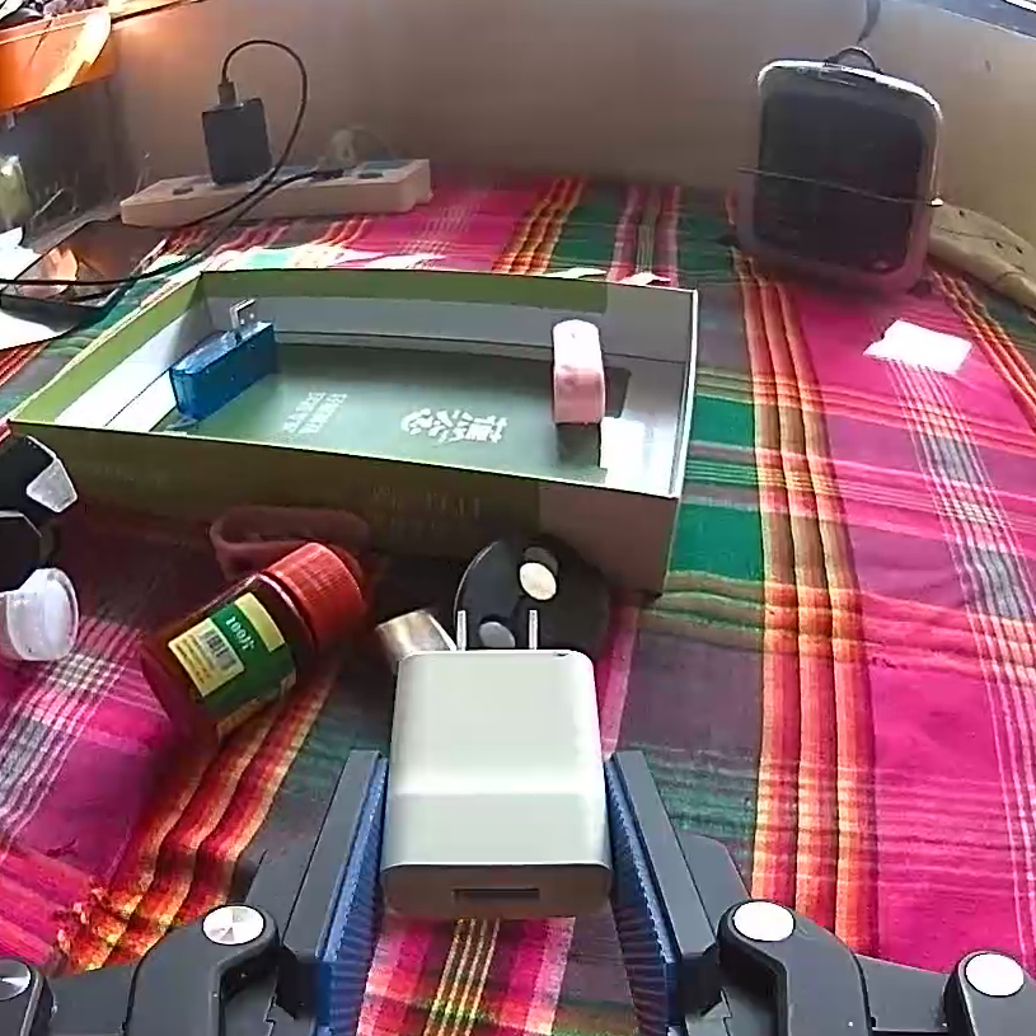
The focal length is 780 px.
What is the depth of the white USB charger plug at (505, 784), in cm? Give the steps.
Real size: about 3.1 cm
Edge pixels: (389, 784), (604, 784)
Apparent size = 604 - 389 = 215 px
Distance = focal length * real size / apparent size = 780 * 3.1 / 215 = 11.2 cm
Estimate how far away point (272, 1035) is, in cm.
6.5
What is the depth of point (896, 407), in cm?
30.7
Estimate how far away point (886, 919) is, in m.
0.15
